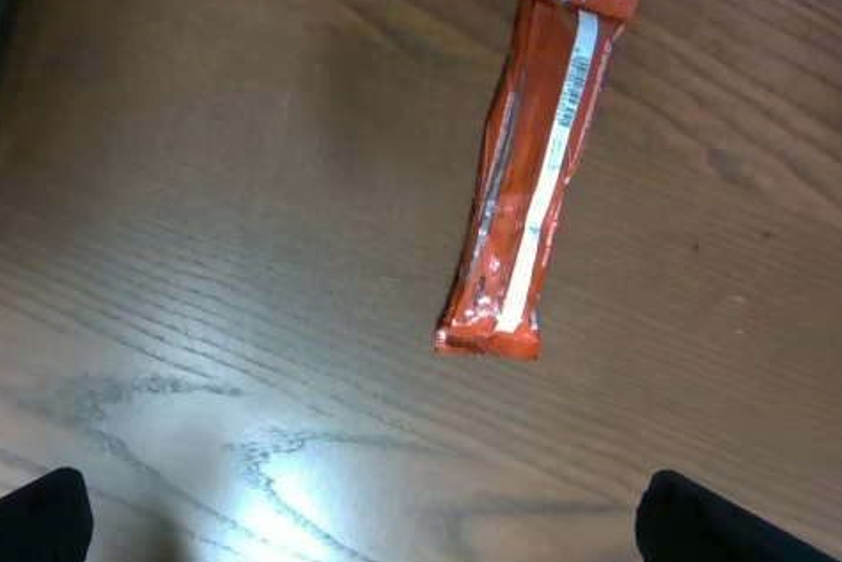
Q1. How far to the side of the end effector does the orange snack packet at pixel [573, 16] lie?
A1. right by 9.4 cm

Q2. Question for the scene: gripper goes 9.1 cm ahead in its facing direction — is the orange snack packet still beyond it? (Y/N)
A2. Y

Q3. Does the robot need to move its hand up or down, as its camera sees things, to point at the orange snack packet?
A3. up

